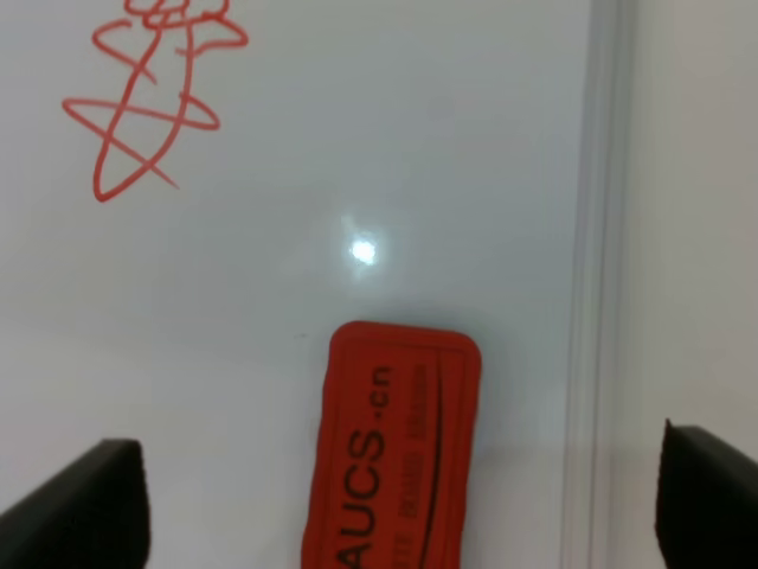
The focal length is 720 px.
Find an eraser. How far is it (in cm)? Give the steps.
Location: (398, 456)
Edges: (317, 442), (469, 460)
Span in pixels = √((469 − 317)² + (460 − 442)²) = 153 px
Actual span ≈ 5.5 cm
Depth = focal length × actual span ÷ span in pixels = 720 × 5.5 ÷ 153 = 25.9 cm
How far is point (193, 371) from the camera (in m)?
0.285
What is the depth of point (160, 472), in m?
0.284
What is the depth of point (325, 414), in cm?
26.2
